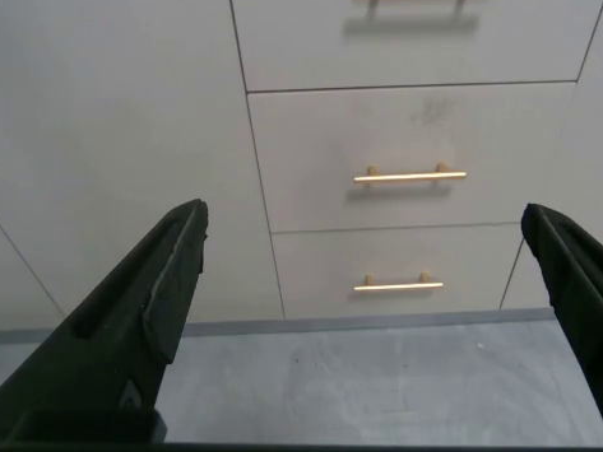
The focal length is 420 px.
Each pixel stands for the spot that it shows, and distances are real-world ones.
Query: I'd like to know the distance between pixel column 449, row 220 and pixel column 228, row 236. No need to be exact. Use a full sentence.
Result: Going straight from pixel column 449, row 220 to pixel column 228, row 236 covers 365 millimetres.
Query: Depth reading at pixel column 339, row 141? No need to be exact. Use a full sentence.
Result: From the lens, pixel column 339, row 141 is about 579 millimetres away.
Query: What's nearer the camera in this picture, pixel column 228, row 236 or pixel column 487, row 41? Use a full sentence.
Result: Between pixel column 228, row 236 and pixel column 487, row 41, the lens is nearest to pixel column 487, row 41.
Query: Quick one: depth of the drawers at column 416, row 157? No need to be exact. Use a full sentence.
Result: The range from the camera to the drawers at column 416, row 157 is 595 millimetres.
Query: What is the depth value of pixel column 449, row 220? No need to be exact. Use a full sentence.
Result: In this image, the depth of pixel column 449, row 220 is roughly 680 millimetres.
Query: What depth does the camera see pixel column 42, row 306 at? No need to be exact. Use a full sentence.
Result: The range from the camera to pixel column 42, row 306 is 817 millimetres.
